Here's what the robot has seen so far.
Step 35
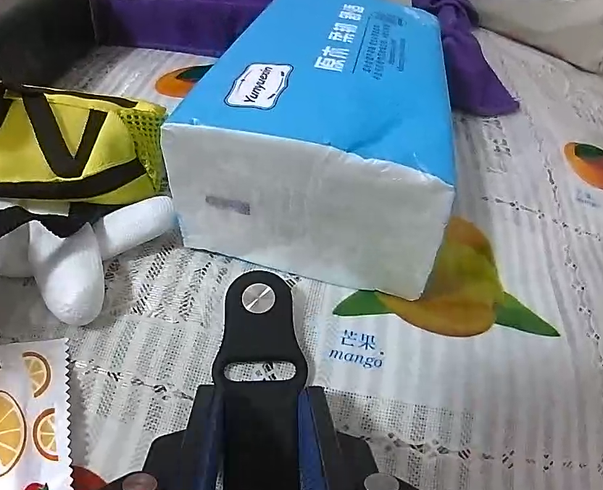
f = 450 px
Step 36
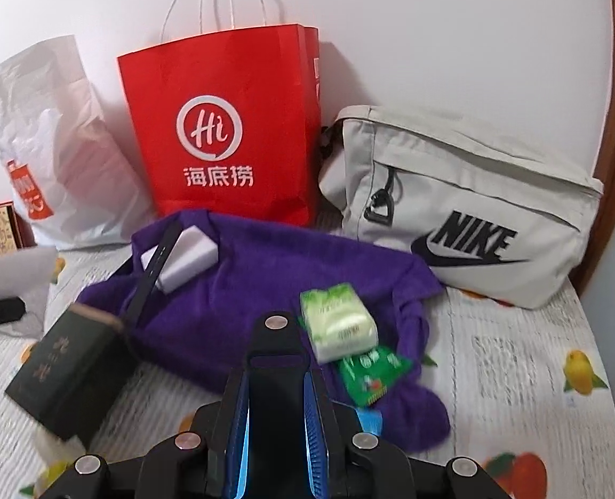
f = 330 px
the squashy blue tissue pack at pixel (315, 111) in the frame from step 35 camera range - 12.6 cm
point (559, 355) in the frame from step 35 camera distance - 14.3 cm
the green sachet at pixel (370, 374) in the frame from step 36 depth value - 25.2 cm
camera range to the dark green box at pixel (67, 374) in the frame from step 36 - 19.7 cm
